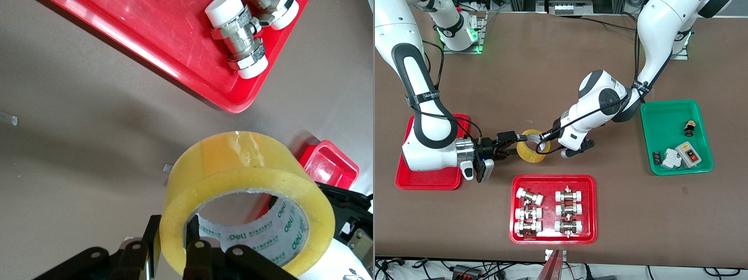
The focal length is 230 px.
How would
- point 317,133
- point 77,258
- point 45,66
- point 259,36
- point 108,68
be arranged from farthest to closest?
point 317,133 > point 259,36 > point 108,68 > point 45,66 > point 77,258

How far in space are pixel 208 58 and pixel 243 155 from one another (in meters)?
0.218

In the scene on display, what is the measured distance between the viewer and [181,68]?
27.8 cm

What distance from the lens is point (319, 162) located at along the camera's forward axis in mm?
534

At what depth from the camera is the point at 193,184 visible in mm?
125

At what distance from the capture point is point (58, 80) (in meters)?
0.237

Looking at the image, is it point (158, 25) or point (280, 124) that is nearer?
point (158, 25)

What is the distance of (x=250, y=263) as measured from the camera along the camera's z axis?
0.100m

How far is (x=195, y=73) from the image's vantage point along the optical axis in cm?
30.4

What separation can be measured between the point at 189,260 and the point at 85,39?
0.774ft

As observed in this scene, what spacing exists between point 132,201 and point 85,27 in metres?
0.232

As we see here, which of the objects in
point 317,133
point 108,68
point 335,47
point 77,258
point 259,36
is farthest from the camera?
point 317,133

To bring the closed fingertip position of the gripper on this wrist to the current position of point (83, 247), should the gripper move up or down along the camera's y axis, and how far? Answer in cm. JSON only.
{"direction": "down", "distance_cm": 9.1}

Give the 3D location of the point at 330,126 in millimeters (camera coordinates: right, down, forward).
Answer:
(326, -37, 514)

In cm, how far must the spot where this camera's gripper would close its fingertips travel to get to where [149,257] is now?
4.4

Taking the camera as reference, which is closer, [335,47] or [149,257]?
[149,257]

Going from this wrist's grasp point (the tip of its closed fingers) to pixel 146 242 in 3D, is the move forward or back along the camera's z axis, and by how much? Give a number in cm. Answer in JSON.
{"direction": "back", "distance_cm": 4.3}

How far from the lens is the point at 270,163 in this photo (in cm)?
12.0

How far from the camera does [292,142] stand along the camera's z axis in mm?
469

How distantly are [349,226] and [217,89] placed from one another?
0.272m

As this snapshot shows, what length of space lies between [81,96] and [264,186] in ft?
0.727

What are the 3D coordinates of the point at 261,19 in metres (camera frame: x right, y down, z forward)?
(0.093, -0.158, 0.288)

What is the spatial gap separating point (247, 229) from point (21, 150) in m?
0.248

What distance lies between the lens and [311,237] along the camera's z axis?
0.456 ft

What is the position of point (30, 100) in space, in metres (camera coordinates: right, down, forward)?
(-0.163, -0.044, 0.232)

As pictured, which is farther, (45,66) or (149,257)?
(45,66)

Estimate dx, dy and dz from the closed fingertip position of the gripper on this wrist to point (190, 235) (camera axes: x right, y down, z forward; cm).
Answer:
(1.2, -0.7, -3.2)
